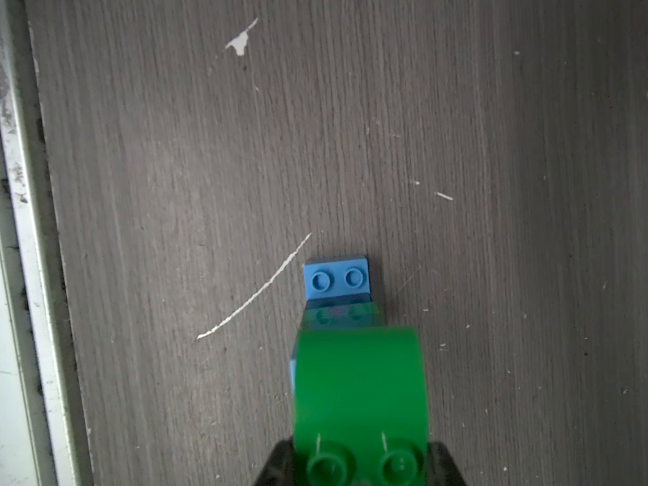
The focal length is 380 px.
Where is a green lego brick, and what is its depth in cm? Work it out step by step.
Pixel: (359, 392)
Endpoints: (294, 445), (426, 440)
Apparent size = √((426 − 294)² + (445 − 440)²) = 132 px
Physical size ≈ 3.0 cm
Depth = focal length × physical size ÷ apparent size = 380 × 3.0 ÷ 132 = 8.6 cm
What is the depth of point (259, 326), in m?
0.21
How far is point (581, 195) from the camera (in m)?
0.21
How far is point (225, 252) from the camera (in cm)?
20.2
